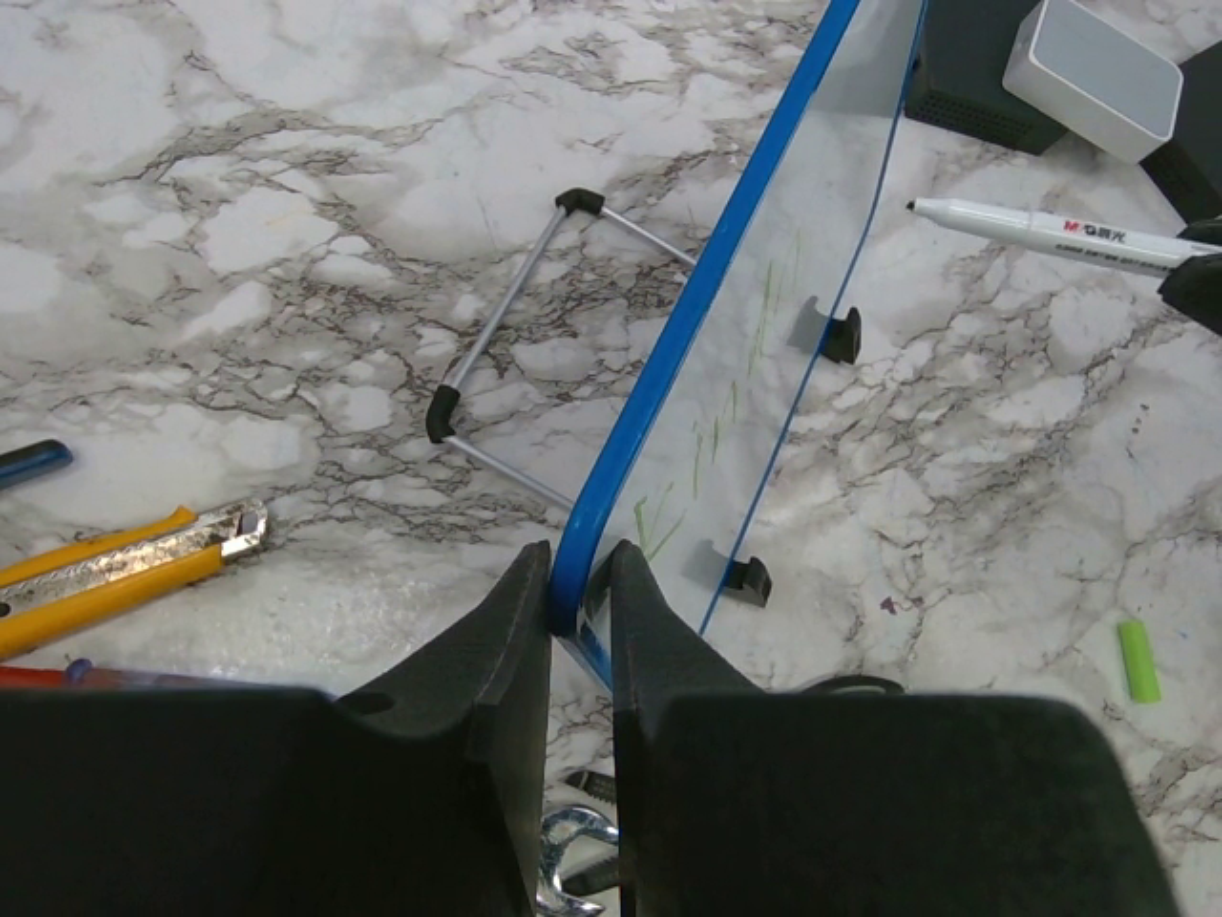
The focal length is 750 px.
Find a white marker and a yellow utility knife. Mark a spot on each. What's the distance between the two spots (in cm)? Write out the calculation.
White marker: at (1079, 239), depth ≈ 19.2 cm
Yellow utility knife: at (73, 587), depth ≈ 27.5 cm
Offset in the image plane ≈ 33.8 cm
Depth offset = 27.5 - 19.2 = 8.3 cm
Straight-line distance = √(offset in the image plane² + depth offset²) = √(33.8² + 8.3²) = 34.8 cm
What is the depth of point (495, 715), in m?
0.075
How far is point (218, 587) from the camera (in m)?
0.297
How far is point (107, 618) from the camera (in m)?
0.284
